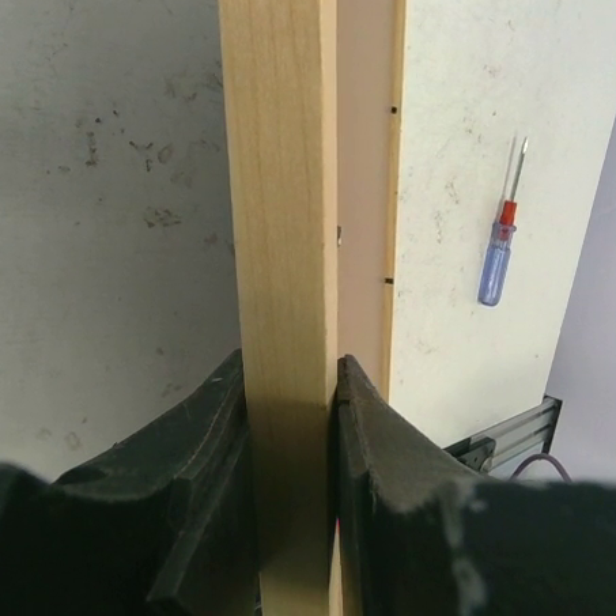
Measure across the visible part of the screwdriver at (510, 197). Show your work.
Physical size ≈ 16.6 cm
Opposite edges: (486, 305), (524, 138)
Apparent size = √((524 - 486)² + (305 - 138)²) = 171 px
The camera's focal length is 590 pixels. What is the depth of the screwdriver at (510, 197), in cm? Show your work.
Distance from the camera = focal length · physical size / apparent size = 590 · 16.6 / 171 = 57.3 cm
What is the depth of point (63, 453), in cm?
29.7
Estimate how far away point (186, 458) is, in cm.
8.0
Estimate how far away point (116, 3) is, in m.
0.257
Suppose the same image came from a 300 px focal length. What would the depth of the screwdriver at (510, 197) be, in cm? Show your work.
Distance from the camera = focal length · physical size / apparent size = 300 · 16.6 / 171 = 29.1 cm
